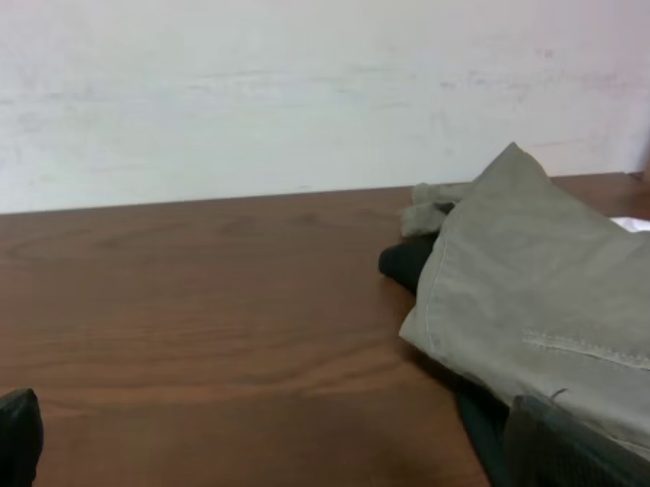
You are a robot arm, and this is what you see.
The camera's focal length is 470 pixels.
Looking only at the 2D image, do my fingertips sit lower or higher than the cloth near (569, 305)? lower
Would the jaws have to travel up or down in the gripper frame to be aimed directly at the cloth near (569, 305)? down
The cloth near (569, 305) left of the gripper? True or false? false
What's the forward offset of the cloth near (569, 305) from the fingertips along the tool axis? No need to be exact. 18 cm
